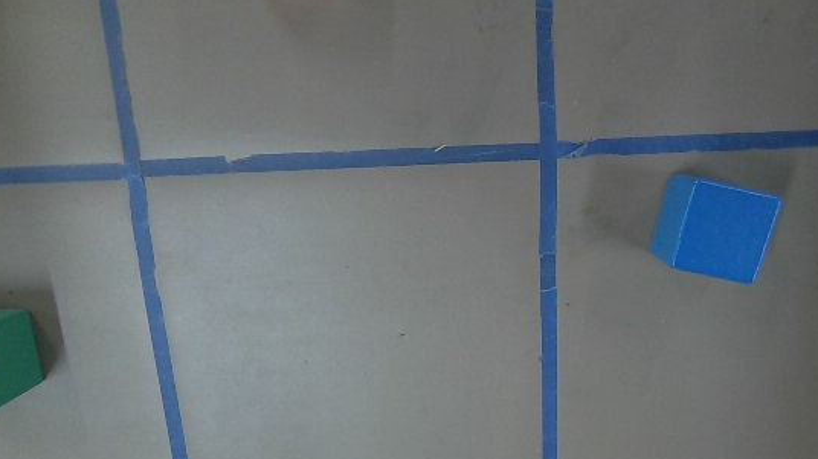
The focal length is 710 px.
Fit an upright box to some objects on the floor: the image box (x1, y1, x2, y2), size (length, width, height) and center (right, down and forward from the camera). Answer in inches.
blue cube: [652, 174, 781, 284]; [2.1, 1.9, 2.0]; [6.6, -0.1, 15.5] in

